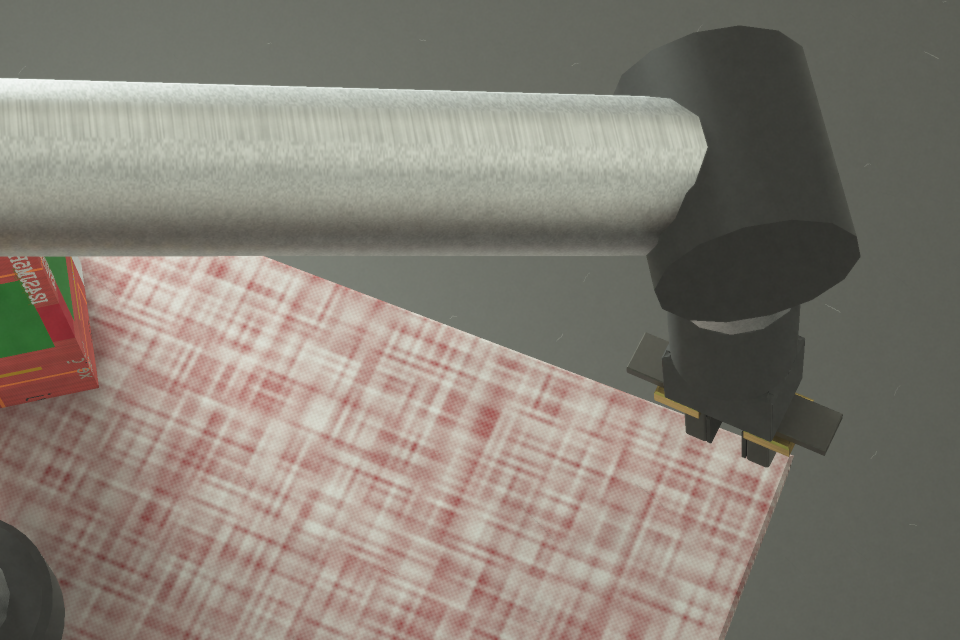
(1) farther from camera: the surface at (x=788, y=441) than the surface at (x=780, y=187)?
Solution: Yep.
(2) How far back from the lens is the surface at (x=290, y=518)? Answer in inches.
Solution: 37.9 in.
(3) Which is further off, the surface at (x=8, y=313) or the surface at (x=283, y=76)?
Solution: The surface at (x=283, y=76).
(4) How far does the camera sit from the surface at (x=789, y=388)? Answer in inches.
Solution: 31.9 in.
(5) Along the viewing direction, how far away is the surface at (x=670, y=379)? Answer in inches.
Solution: 32.1 in.
(6) If I drew a straight line from the surface at (x=780, y=187) to the surface at (x=670, y=379), how long would it be? Answer in inches.
Solution: 7.8 in.
